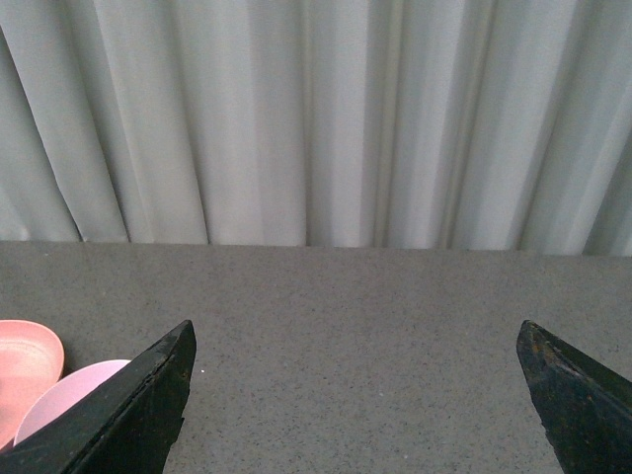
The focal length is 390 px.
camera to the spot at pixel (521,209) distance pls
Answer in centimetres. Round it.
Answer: The camera is 67 centimetres from the spot at pixel (521,209).
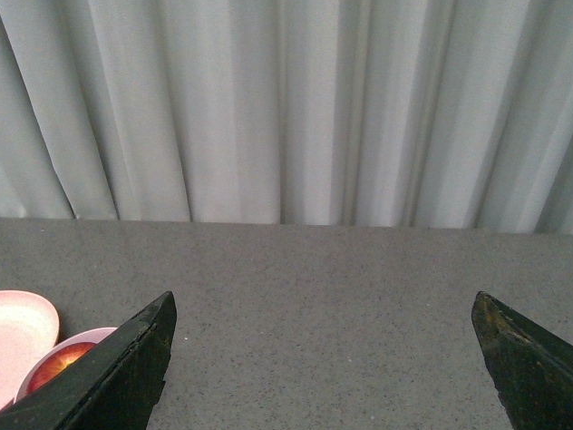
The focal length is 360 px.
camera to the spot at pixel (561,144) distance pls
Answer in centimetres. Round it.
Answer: The camera is 60 centimetres from the spot at pixel (561,144).
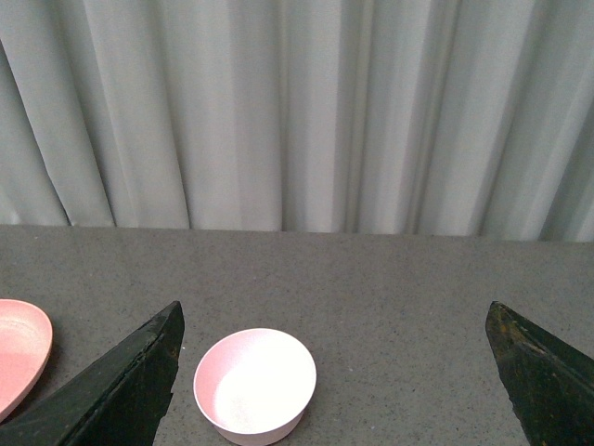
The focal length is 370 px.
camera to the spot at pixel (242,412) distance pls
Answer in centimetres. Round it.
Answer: The camera is 39 centimetres from the spot at pixel (242,412).
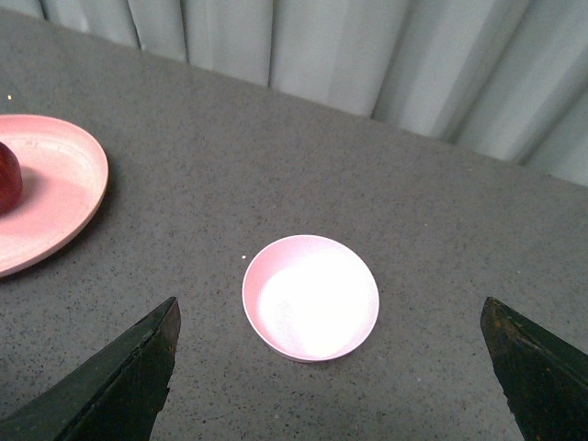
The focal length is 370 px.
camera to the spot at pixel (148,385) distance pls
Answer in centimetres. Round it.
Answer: The camera is 8 centimetres from the spot at pixel (148,385).
